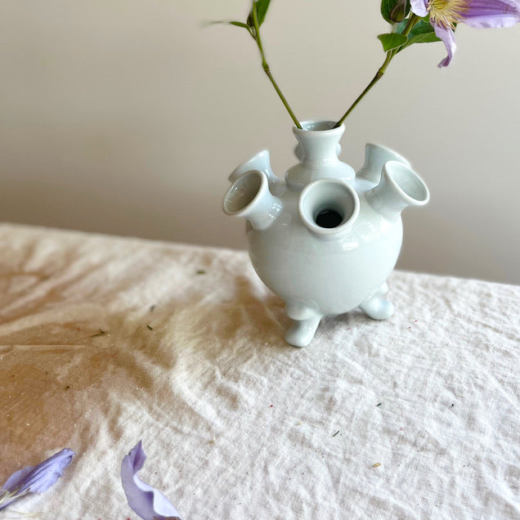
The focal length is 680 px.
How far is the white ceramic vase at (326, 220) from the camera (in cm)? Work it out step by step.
Edges: (295, 127), (388, 318)
Real size ≈ 22.9 cm
Apparent size = √((388 - 295)² + (318 - 127)²) = 212 px
Depth = focal length × real size / apparent size = 680 × 22.9 / 212 = 73.5 cm
